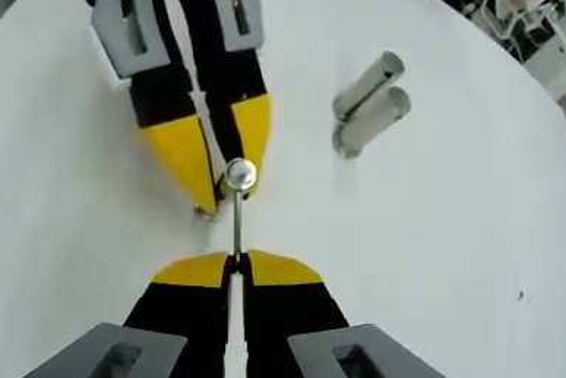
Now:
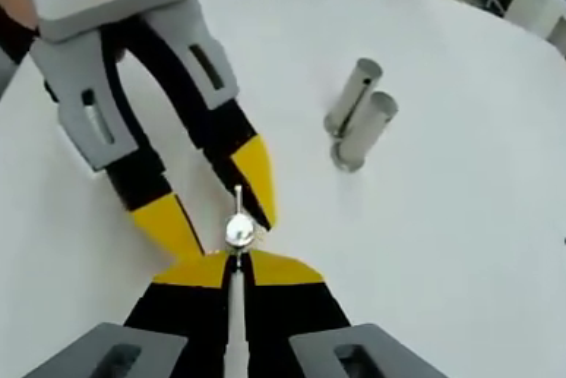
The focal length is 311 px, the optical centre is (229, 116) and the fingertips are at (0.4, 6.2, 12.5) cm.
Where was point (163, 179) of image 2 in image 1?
[189, 99]
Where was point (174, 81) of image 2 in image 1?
[201, 14]
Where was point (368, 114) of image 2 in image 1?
[380, 106]
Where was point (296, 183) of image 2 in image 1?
[292, 154]
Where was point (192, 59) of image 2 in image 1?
out of view
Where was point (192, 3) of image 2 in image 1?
out of view
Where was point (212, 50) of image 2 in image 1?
out of view
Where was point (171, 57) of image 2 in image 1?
out of view
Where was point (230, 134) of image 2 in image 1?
[239, 84]
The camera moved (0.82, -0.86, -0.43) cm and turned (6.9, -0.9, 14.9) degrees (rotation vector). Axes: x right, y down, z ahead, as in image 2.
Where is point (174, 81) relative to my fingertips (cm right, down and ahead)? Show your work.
Match in image 1: (201, 14)
Lens distortion: small
Corrected for the turn = (201, 14) rotated by (-6.9, 0.9, -14.9) degrees = (187, 63)
Parallax in y = 63 - 81 = -18 px
Pixels from centre = 63 - 116 = -53 px
Depth = (focal length * move down - pixels from centre * move ahead) / parallax = (311 * (-0.86) - (-53) * (-0.43)) / (-18) = (-267.46 - 22.79) / (-18) = -290.25 / (-18) = 16.1 cm
Right of the camera = (x - centre x) * depth / focal length = (174 - 229) * 16.1 / 311 = -2.8 cm
Down from the camera = (y - centre y) * depth / focal length = (81 - 116) * 16.1 / 311 = -1.8 cm
From the fingertips = (right, down, depth) - fingertips = (-2.8, -1.8, 16.1) - (0.4, 6.2, 12.5) = (-3.2, -8.0, 3.6) cm
Would closing now pinch that exact spot? no
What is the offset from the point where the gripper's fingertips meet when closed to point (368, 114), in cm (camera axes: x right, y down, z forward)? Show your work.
Match in image 1: (380, 106)
Lens distortion: too large to triangulate
Depth by eye: about 17.7 cm
Right of the camera: about 8.5 cm
Down from the camera: about -0.1 cm
From the fingertips = (right, down, depth) - fingertips = (8.5, -0.1, 17.7) - (0.4, 6.2, 12.5) = (8.1, -6.3, 5.2) cm
Would closing now pinch that exact spot? no
